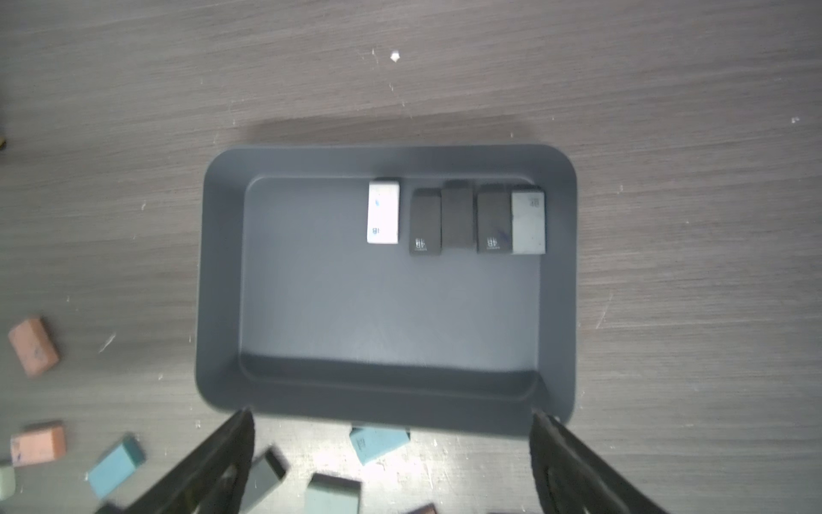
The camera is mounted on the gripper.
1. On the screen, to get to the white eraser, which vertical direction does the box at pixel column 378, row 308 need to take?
up
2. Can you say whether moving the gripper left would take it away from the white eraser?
no
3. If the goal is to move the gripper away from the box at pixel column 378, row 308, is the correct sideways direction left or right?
right
